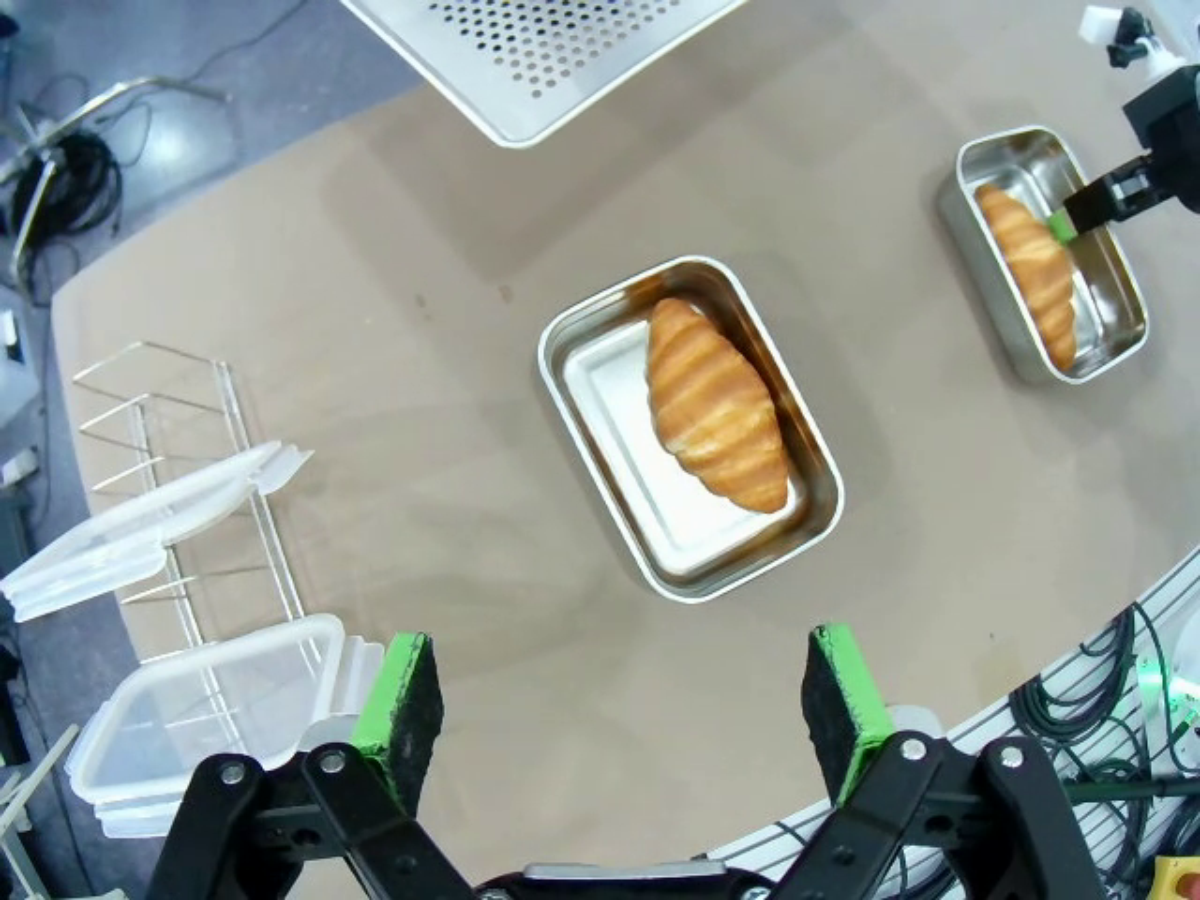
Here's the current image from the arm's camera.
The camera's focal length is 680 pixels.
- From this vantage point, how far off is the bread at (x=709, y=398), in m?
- About 0.390 metres
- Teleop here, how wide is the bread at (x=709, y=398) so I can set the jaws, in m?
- About 0.070 metres
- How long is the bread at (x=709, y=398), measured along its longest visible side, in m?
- About 0.126 metres
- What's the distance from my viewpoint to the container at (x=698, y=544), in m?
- About 0.427 metres
